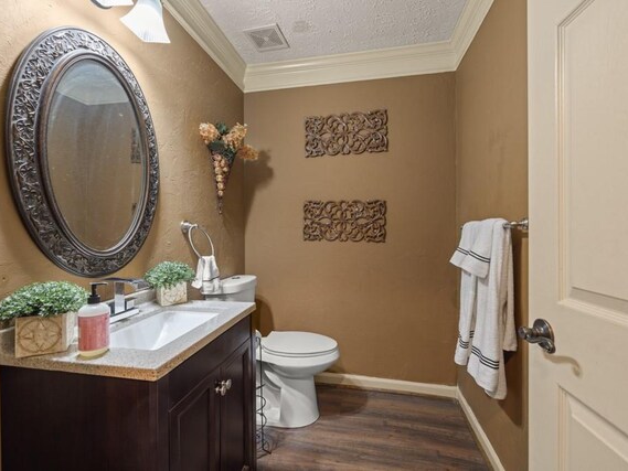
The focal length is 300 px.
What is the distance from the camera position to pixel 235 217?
2.34 m

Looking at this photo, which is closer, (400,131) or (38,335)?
(38,335)

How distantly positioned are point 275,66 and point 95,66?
149cm

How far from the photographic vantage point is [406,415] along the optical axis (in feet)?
6.57

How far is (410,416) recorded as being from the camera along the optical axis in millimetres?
1991

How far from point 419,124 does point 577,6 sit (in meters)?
1.59

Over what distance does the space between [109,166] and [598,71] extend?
60.9 inches

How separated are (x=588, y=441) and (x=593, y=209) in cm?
49

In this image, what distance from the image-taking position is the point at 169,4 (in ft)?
5.17

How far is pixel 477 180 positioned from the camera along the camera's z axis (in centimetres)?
177

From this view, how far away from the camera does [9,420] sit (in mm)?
850

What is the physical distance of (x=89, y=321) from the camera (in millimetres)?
836

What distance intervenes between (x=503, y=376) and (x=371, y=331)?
1079mm

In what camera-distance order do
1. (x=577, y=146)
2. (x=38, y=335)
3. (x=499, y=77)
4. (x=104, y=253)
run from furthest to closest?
1. (x=499, y=77)
2. (x=104, y=253)
3. (x=38, y=335)
4. (x=577, y=146)

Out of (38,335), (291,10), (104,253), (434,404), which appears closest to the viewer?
(38,335)

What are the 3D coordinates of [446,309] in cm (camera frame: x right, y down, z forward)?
(96, 53, 219)

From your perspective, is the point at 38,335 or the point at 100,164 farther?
the point at 100,164

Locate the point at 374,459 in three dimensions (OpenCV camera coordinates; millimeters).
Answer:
(324, 1198, 1624)

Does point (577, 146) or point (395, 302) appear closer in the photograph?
point (577, 146)

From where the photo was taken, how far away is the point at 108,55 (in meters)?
1.20

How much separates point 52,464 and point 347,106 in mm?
2408

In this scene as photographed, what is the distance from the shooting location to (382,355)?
2.30m

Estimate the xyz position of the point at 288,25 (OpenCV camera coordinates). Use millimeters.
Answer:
(-161, -1324, 1916)
